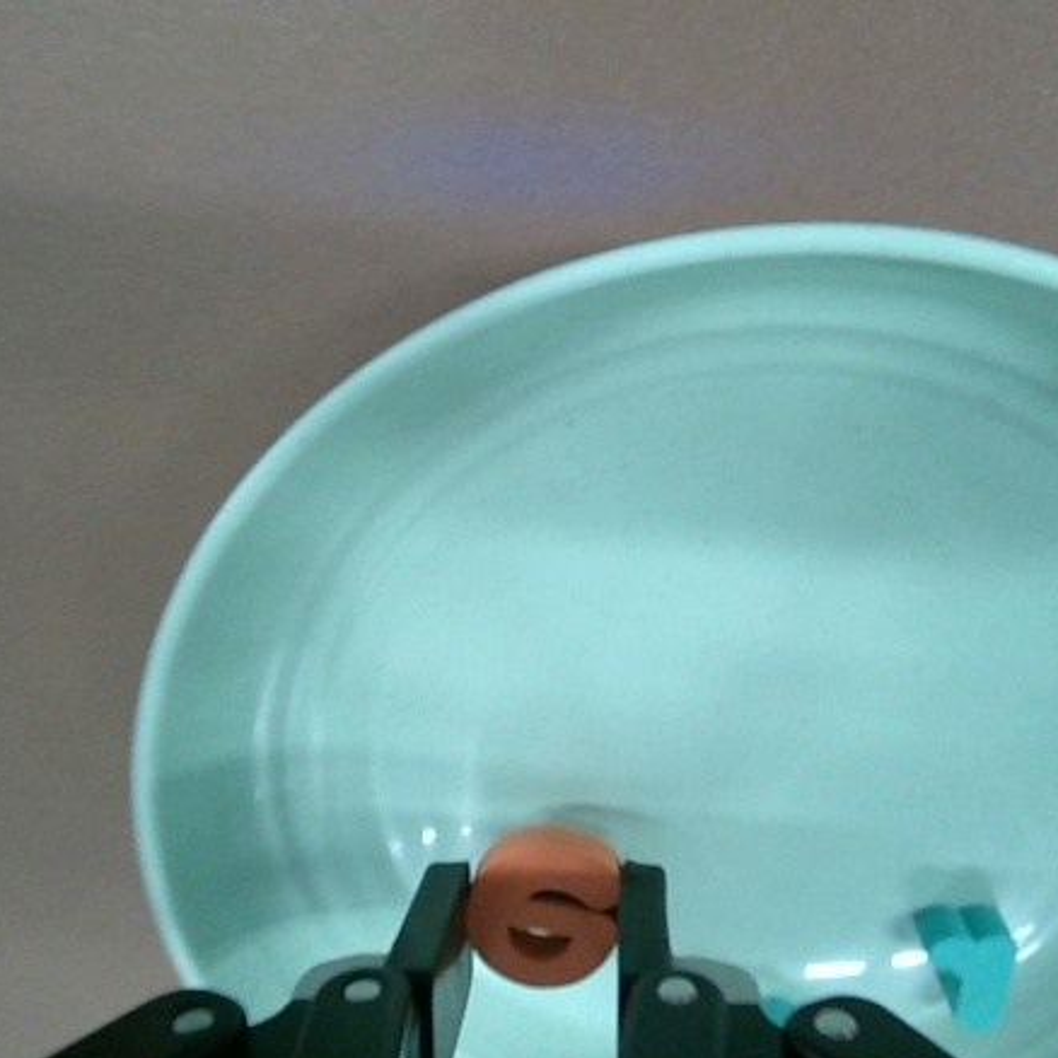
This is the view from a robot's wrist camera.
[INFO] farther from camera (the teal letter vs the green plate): teal letter
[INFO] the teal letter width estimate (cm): 1.5
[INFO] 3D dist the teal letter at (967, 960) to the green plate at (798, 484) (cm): 9.5
